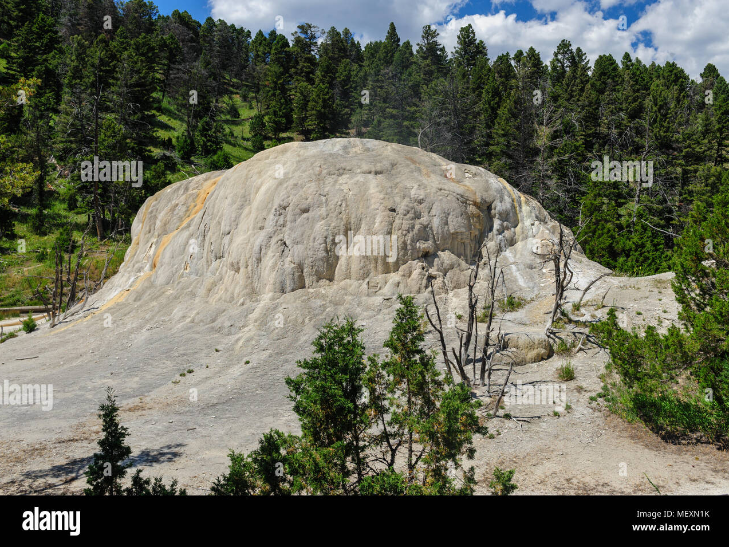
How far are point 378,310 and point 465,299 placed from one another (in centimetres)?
379

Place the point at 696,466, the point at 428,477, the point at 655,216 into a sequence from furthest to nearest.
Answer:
the point at 655,216 > the point at 696,466 > the point at 428,477

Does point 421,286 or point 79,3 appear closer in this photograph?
point 421,286

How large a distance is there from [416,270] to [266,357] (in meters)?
7.41

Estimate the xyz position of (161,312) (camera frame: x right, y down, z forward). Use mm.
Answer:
(-9277, 1784, 21247)

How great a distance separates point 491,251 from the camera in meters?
21.9

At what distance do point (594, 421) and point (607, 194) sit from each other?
2990 cm

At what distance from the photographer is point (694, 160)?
39.8 meters

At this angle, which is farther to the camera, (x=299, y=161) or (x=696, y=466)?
(x=299, y=161)

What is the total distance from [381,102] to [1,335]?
44680 millimetres

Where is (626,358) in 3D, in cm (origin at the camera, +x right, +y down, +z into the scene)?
(596, 193, 1055)

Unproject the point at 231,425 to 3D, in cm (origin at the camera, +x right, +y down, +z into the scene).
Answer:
(-364, 418, 1273)

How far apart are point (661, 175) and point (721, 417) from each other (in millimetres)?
35374

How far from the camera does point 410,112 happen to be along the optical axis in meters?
54.6

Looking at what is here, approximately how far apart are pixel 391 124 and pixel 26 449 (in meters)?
47.1

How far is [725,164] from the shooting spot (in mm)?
48698

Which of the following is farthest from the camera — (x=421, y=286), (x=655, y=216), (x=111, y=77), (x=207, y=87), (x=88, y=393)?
(x=207, y=87)

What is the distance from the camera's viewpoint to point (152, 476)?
9.57 m

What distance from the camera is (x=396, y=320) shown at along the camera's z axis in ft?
25.7

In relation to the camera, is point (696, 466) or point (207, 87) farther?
point (207, 87)

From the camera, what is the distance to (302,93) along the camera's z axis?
178 ft

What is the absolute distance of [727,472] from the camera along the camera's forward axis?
8.95 m

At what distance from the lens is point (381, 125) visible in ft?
174
